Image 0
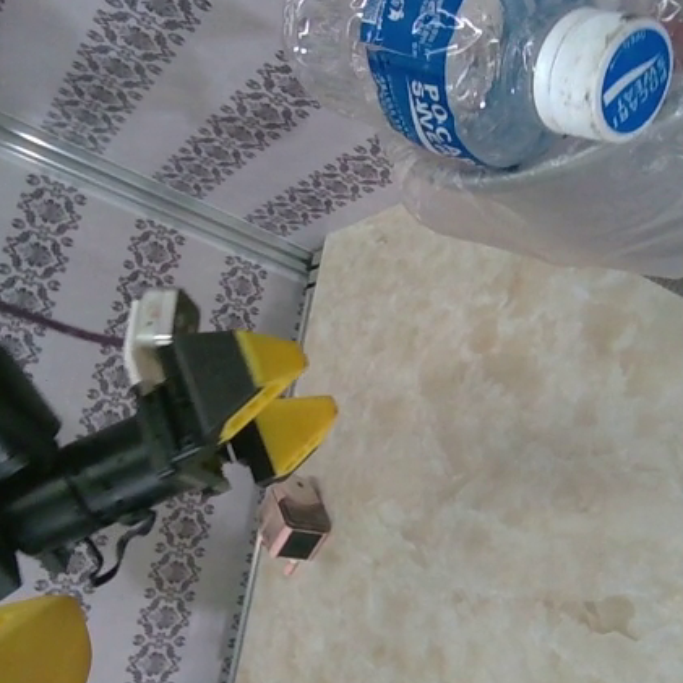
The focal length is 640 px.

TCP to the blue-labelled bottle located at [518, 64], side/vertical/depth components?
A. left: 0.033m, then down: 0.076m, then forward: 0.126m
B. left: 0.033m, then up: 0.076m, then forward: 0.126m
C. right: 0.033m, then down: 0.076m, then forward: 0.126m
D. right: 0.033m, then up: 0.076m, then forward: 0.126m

D

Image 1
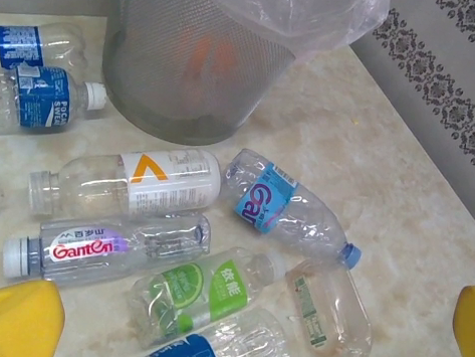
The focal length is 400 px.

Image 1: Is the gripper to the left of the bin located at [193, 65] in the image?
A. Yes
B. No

B

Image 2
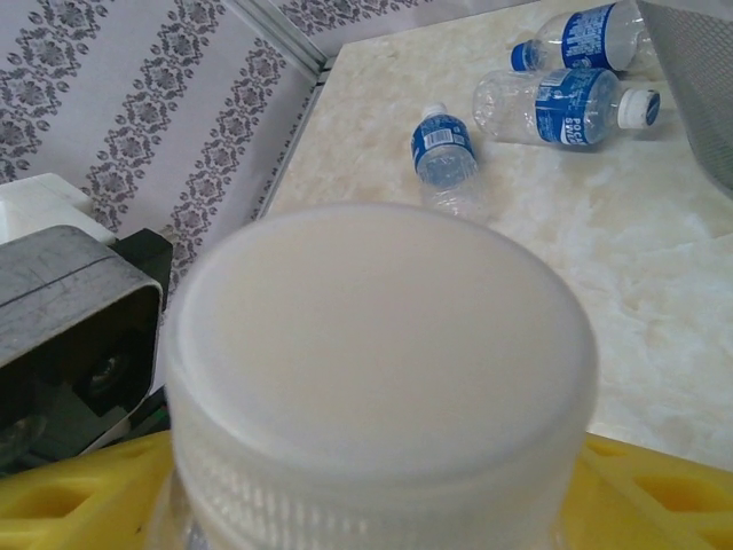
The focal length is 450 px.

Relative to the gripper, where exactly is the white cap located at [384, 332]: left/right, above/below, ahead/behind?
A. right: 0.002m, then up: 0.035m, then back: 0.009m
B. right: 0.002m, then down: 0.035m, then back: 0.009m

A

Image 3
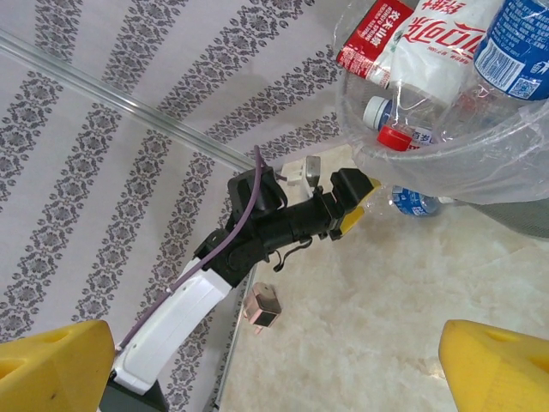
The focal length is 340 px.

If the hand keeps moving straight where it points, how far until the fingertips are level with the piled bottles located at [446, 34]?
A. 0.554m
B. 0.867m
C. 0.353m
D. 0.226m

D

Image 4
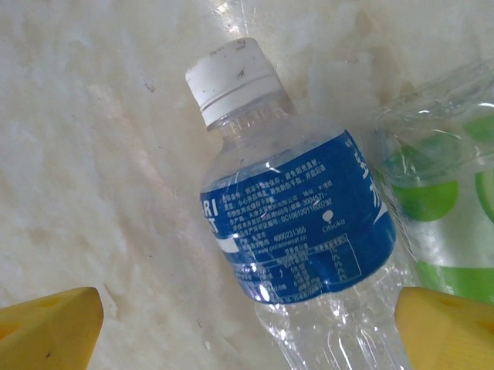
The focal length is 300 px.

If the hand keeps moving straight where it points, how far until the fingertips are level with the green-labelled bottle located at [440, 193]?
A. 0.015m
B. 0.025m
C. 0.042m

A

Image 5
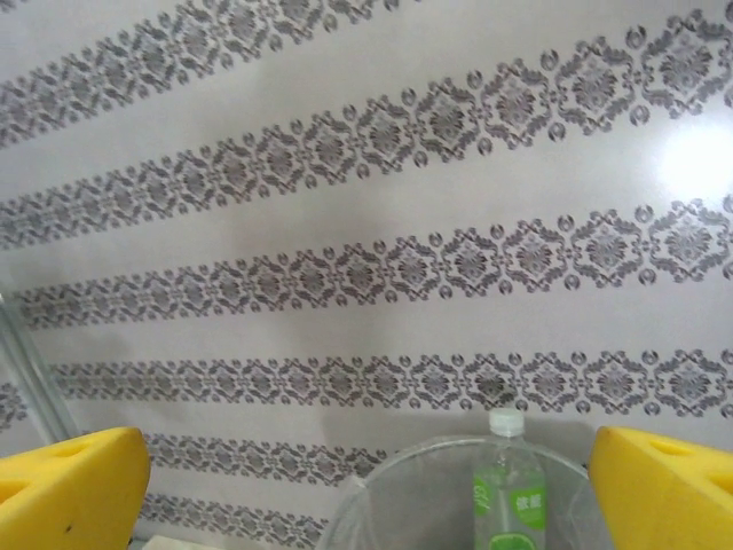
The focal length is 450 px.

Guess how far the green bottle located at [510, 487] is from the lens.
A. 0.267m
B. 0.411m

B

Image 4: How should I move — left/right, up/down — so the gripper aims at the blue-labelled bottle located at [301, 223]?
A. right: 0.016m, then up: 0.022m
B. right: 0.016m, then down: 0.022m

A

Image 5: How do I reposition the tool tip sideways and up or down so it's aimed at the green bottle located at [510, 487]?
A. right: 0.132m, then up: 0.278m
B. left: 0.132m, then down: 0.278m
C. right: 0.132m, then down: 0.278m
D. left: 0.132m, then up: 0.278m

C

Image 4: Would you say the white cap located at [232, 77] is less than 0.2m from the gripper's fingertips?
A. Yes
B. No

A

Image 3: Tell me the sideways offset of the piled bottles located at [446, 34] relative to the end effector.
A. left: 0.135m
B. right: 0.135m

B

